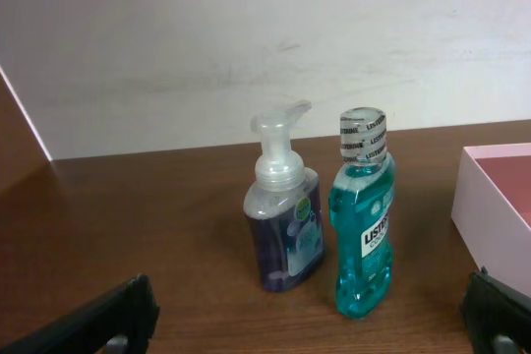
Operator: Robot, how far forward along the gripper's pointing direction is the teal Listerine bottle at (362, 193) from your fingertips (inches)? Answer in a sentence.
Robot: The along-axis distance from the fingertips to the teal Listerine bottle at (362, 193) works out to 4.5 in.
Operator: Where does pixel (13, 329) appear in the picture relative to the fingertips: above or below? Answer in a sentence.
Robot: In the picture, pixel (13, 329) is below the fingertips.
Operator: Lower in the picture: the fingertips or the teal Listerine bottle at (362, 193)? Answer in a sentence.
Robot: In the picture, the fingertips appear lower than the teal Listerine bottle at (362, 193).
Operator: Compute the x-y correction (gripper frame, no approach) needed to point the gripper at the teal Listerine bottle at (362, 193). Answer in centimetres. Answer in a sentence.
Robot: The alignment correction needed for the teal Listerine bottle at (362, 193) in the gripper's own frame is 3.4 cm to the right and 3.0 cm down.
